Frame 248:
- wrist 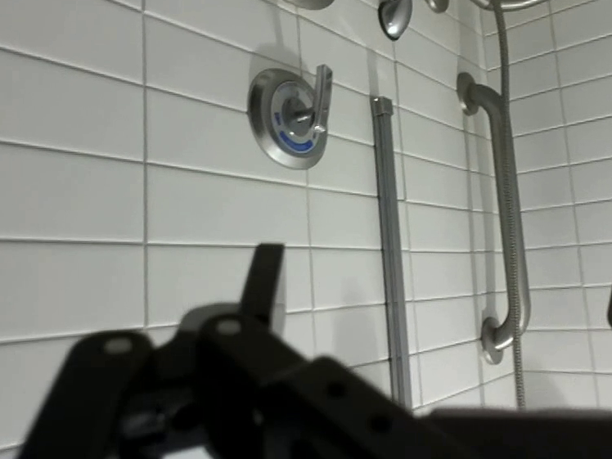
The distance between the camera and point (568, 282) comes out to 104 cm.
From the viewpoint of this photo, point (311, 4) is 78 cm away.
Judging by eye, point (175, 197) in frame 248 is 58 cm from the camera.
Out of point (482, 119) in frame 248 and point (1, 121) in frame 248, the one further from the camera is point (482, 119) in frame 248.
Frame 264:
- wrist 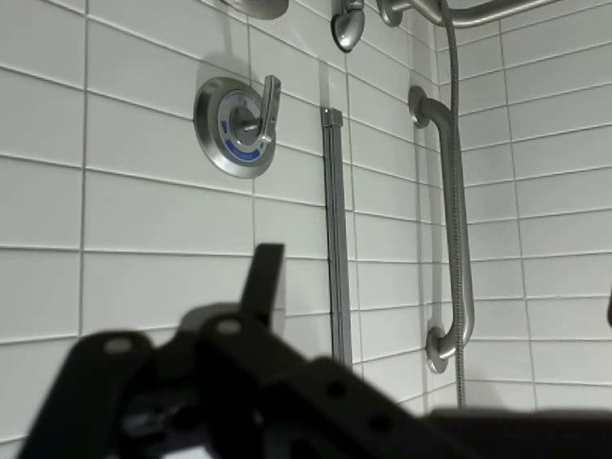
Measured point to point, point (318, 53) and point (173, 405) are 83 cm apart.
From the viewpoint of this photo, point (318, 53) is 89 cm away.
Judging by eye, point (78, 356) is 11 cm from the camera.
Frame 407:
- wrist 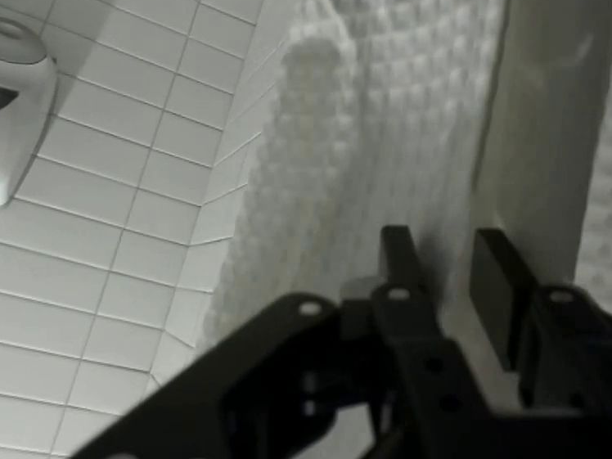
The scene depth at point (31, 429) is 103 cm.
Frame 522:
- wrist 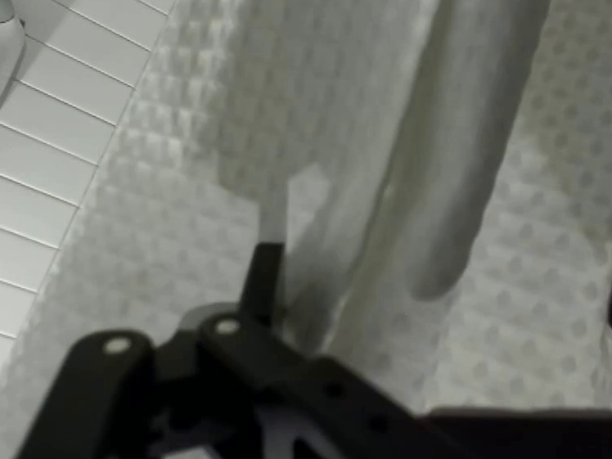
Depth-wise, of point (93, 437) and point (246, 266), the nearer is point (93, 437).
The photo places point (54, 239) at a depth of 102 cm.
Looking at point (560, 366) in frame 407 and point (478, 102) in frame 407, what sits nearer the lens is point (560, 366) in frame 407.
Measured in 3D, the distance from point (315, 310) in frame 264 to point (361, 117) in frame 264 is 34 cm.
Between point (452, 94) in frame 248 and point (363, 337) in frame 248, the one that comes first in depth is point (363, 337) in frame 248.
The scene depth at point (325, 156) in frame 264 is 86 cm.
